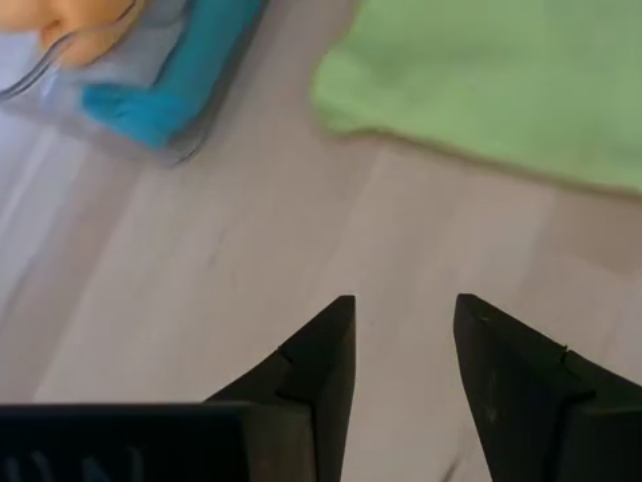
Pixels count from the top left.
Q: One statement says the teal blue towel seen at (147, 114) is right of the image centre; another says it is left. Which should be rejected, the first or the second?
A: the first
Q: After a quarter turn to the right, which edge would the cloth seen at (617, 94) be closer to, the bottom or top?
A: bottom
